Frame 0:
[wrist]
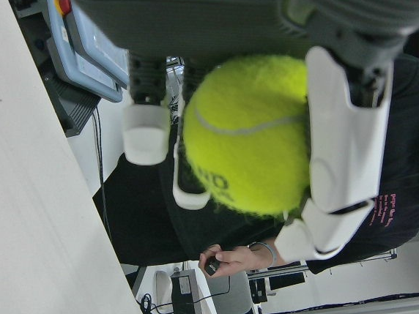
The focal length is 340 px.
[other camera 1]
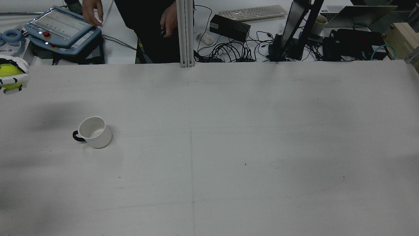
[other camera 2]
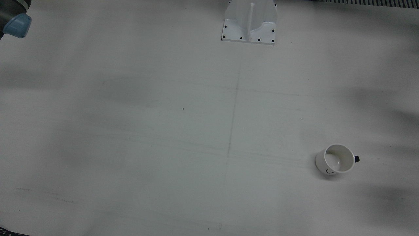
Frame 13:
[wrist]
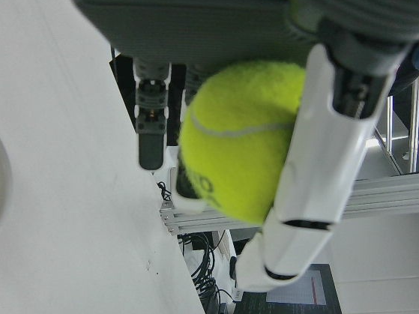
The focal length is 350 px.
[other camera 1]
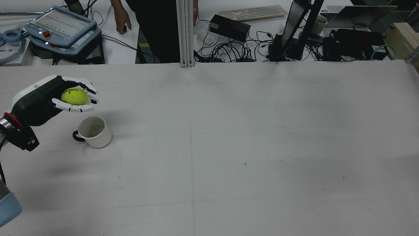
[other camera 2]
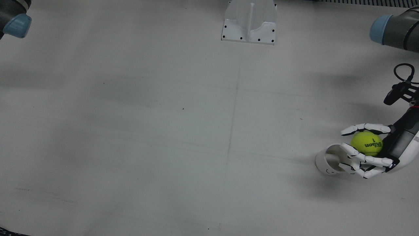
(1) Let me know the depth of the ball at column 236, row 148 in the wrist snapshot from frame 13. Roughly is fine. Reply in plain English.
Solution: It's roughly 100 millimetres from the lens.
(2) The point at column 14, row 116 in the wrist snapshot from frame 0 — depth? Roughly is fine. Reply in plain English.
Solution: The depth is 445 millimetres.
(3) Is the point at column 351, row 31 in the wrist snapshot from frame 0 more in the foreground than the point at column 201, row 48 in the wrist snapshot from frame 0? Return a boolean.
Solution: true
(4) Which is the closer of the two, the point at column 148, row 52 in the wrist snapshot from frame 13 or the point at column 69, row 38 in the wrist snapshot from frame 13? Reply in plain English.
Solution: The point at column 148, row 52 in the wrist snapshot from frame 13, by the look of it.
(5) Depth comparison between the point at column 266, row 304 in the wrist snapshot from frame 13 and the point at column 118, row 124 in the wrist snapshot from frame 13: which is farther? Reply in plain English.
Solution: The point at column 266, row 304 in the wrist snapshot from frame 13 is deeper.
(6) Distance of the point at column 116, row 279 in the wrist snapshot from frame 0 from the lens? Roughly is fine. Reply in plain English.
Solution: Roughly 628 millimetres.
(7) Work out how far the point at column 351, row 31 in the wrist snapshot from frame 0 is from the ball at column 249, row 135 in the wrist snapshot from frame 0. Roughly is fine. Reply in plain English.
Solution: I get 45 millimetres.
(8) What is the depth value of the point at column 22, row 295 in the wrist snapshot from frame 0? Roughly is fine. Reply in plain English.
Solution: About 405 millimetres from the camera.
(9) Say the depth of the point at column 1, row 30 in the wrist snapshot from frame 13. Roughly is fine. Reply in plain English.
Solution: Roughly 350 millimetres.
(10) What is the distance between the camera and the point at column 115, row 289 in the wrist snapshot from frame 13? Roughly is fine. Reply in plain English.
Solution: Looks like 486 millimetres.
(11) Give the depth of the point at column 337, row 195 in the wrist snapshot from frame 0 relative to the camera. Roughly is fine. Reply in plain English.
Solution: It's about 87 millimetres away.
